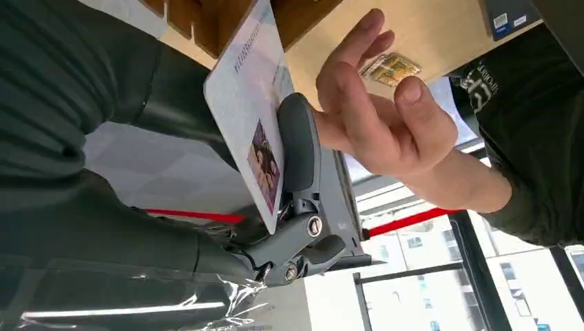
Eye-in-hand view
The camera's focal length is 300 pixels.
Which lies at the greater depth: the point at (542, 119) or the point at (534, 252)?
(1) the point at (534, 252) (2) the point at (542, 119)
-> 1
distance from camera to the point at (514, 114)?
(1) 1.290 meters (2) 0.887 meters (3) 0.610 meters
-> 3
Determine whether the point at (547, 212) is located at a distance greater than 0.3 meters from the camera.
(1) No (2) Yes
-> 2
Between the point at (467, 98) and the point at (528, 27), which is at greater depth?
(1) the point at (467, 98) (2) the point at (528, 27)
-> 1
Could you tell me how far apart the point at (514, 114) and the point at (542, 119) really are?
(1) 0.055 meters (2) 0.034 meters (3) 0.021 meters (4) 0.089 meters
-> 1
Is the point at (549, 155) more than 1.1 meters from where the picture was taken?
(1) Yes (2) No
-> 2
